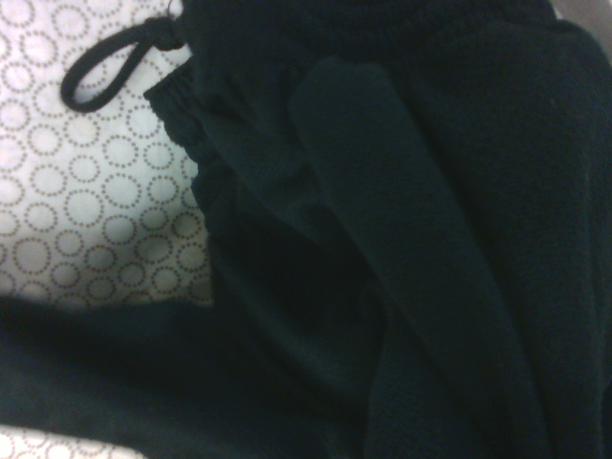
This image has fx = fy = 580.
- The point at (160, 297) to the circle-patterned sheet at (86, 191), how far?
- I get 6.0 centimetres.
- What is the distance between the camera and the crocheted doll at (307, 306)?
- This photo doesn't show any crocheted doll.
